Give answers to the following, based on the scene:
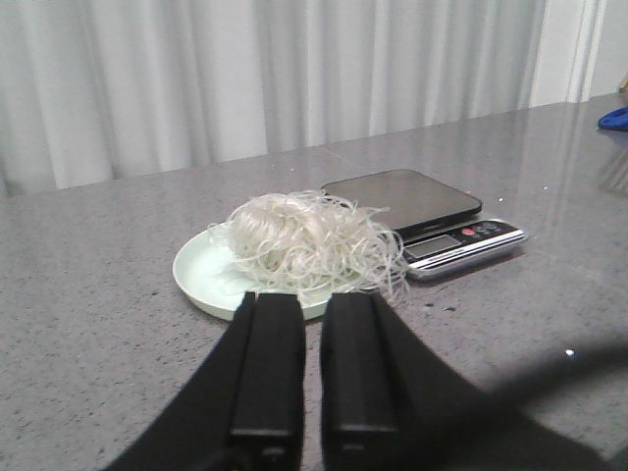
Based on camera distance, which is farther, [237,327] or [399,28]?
[399,28]

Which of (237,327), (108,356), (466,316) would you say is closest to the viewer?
(237,327)

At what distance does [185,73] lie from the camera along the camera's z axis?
2.454 feet

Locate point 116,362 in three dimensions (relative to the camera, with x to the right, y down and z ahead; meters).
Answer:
(-0.146, 0.109, 0.356)

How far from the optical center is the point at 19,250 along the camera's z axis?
527 millimetres

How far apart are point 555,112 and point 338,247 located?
2.781ft

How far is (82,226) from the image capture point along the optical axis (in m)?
0.58

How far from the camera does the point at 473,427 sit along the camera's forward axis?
6.7 centimetres

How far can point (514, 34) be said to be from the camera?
1016mm

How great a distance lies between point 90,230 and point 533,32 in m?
0.97

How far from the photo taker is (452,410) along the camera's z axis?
0.232ft

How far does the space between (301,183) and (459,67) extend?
19.43 inches

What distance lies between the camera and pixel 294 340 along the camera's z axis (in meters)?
0.09

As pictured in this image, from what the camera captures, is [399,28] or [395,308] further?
[399,28]

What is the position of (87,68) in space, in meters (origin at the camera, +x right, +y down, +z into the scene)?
(-0.314, -0.201, 0.672)

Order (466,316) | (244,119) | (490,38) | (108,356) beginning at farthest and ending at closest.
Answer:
(490,38) > (244,119) > (466,316) > (108,356)

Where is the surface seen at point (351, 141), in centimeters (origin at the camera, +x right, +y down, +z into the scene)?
(6.9, -13.4, 89.4)

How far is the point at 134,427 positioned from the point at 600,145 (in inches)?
31.94

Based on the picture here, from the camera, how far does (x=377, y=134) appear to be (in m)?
0.93

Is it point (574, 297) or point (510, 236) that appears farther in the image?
point (510, 236)

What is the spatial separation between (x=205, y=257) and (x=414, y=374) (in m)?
0.42

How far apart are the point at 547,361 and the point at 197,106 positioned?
2.069ft

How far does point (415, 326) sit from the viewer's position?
38.1 cm
